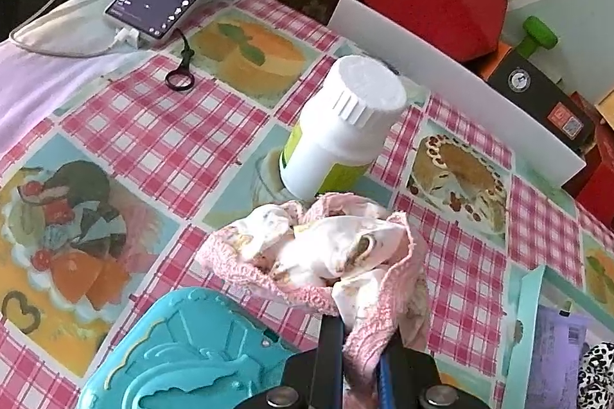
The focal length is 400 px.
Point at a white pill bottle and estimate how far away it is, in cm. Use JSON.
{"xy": [342, 127], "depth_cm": 22.5}
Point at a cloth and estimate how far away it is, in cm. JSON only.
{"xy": [613, 371], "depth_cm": 26.7}
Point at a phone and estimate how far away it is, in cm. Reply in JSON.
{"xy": [157, 0], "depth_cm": 29.5}
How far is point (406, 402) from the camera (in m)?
0.075
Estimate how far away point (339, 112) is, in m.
0.218
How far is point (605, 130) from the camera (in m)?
0.628
